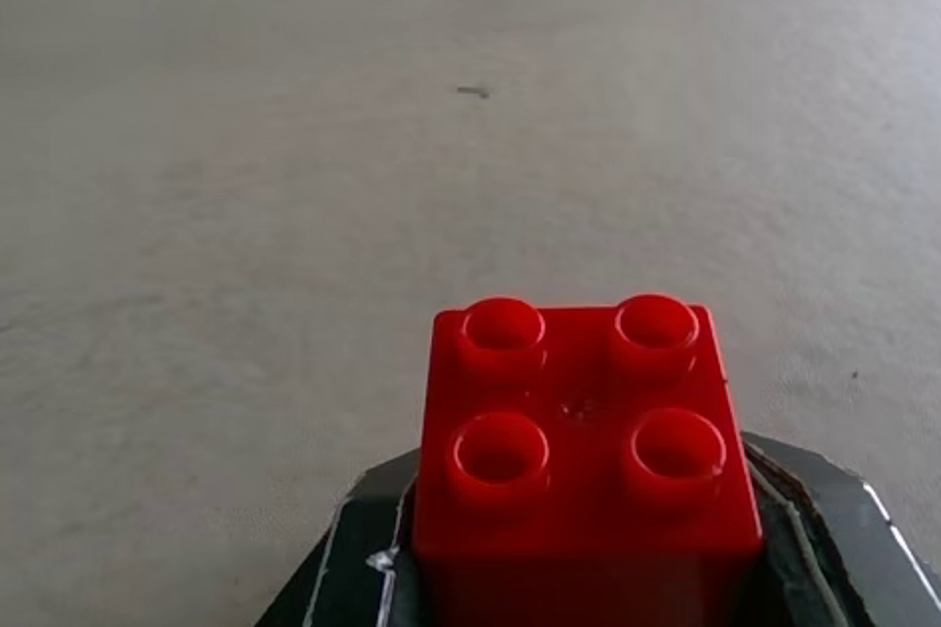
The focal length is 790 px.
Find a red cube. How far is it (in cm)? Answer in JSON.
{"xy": [589, 540], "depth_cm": 6.7}
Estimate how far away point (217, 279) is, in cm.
14.8
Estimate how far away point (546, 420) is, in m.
0.076
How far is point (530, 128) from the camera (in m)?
0.177
